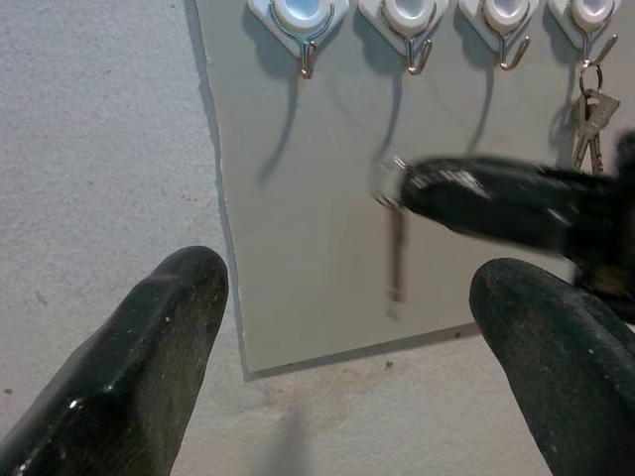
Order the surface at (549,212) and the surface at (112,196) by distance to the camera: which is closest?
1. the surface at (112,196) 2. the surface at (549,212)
2
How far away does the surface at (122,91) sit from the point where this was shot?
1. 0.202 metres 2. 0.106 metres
1
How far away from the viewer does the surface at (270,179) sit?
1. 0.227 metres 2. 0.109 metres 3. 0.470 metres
1
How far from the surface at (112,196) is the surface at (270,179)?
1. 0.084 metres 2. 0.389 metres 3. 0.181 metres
1
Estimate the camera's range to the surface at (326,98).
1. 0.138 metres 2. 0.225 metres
2
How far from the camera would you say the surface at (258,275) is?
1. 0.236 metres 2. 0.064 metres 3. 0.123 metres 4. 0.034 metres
1
